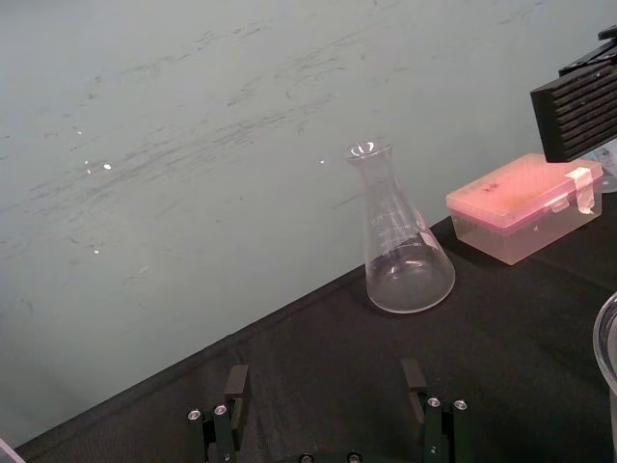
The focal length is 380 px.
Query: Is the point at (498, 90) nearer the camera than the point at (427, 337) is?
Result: nope
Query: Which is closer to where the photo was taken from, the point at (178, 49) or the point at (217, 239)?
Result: the point at (178, 49)
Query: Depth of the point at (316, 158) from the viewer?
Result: 24.7 inches
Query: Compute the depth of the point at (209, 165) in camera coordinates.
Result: 22.9 inches
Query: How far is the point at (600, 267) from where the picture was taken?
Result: 11.3 inches
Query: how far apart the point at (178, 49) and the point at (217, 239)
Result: 11.1 inches
